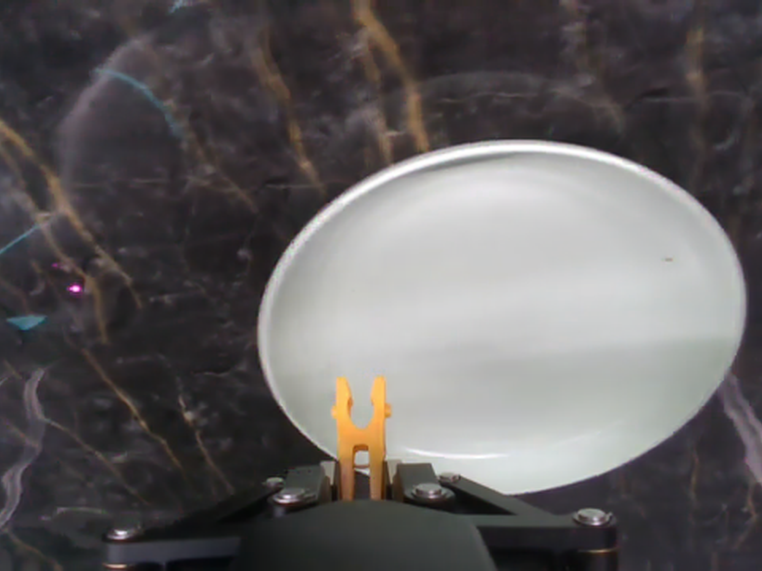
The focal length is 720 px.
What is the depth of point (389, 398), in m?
0.355
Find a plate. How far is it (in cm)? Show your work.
Pixel: (511, 278)
Edges: (280, 261), (730, 361)
Apparent size = sqrt((730 - 280)^2 + (361 - 261)^2) = 461 px
Real size ≈ 19.1 cm
Depth = focal length * real size / apparent size = 720 * 19.1 / 461 = 29.8 cm
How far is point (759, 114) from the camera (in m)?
0.266
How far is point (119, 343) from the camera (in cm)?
33.9
